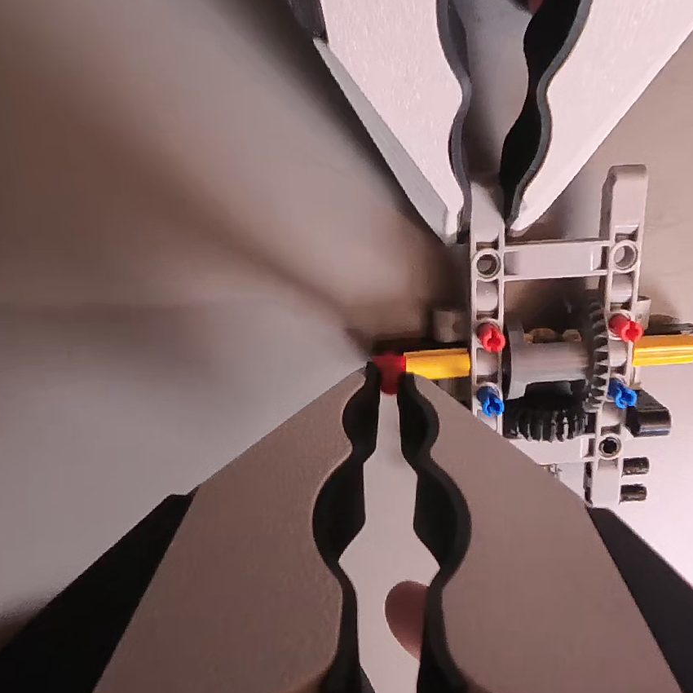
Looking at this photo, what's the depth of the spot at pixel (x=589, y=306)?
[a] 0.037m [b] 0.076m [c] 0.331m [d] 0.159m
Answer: [d]
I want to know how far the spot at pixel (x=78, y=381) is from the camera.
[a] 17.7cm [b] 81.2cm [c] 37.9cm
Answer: [a]
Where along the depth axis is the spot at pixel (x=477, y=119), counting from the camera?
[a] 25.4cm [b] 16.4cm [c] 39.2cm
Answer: [b]
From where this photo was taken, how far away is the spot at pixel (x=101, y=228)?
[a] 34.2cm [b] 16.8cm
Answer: [b]
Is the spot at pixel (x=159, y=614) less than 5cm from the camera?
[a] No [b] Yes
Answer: [a]
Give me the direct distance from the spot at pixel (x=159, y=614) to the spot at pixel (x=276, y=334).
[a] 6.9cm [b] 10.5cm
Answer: [b]
